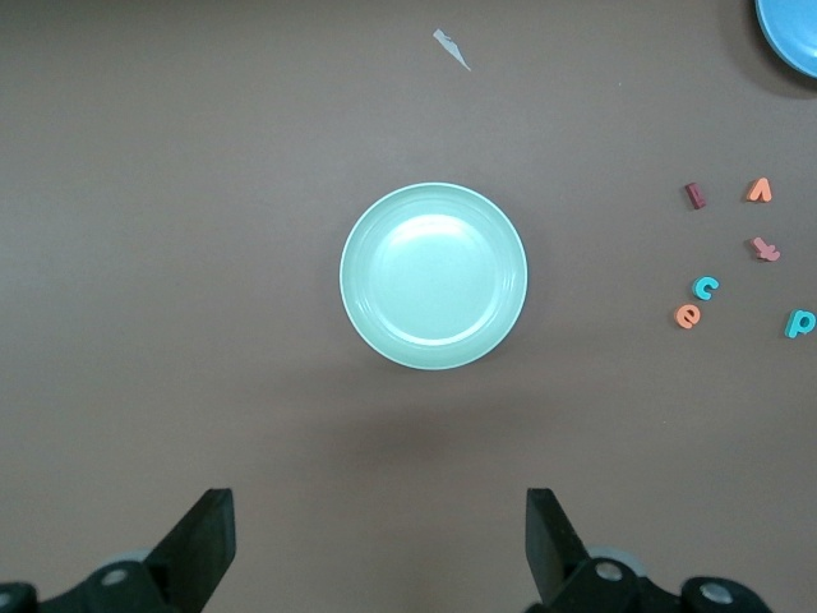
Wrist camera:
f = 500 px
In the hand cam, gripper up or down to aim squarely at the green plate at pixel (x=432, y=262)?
up

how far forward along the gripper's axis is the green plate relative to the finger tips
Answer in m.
0.381 meters

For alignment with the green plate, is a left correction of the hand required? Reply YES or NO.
NO

